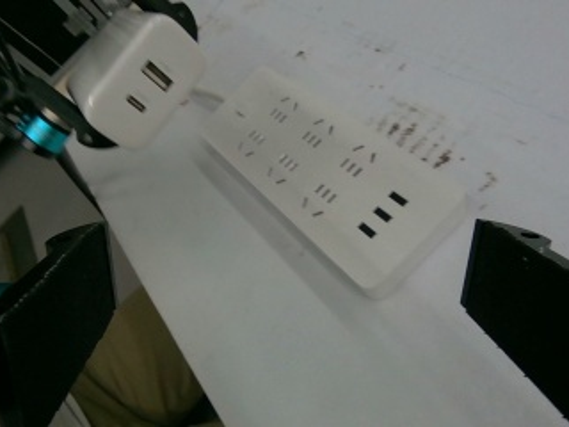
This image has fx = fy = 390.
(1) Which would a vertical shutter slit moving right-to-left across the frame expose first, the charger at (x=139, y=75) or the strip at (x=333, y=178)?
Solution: the strip
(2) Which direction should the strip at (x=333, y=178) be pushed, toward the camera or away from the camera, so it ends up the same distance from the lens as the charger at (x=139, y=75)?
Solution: toward the camera
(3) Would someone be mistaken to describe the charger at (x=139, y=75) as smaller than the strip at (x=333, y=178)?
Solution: no
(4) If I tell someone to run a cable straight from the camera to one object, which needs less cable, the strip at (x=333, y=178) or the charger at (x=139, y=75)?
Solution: the charger
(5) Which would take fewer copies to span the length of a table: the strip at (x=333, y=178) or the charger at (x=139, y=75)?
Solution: the strip
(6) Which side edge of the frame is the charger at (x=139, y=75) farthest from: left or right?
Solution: right
